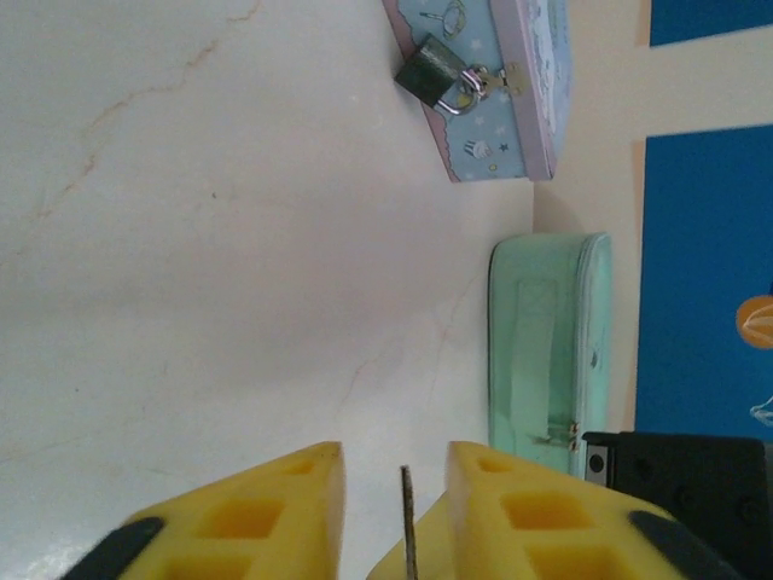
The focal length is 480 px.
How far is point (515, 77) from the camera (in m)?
0.277
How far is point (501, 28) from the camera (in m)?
0.256
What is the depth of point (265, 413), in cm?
19.8
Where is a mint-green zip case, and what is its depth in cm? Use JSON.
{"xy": [548, 278], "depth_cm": 42.7}
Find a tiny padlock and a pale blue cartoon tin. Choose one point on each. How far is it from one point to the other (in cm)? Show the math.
Tiny padlock: at (433, 69), depth: about 27.5 cm
Pale blue cartoon tin: at (509, 135), depth: about 31.3 cm
Gap across the image: about 6.0 cm
Depth gap = 31.3 - 27.5 = 3.8 cm
Straight-line distance = sqrt(gap across the image^2 + depth gap^2) = sqrt(6.0^2 + 3.8^2) = 7.1 cm
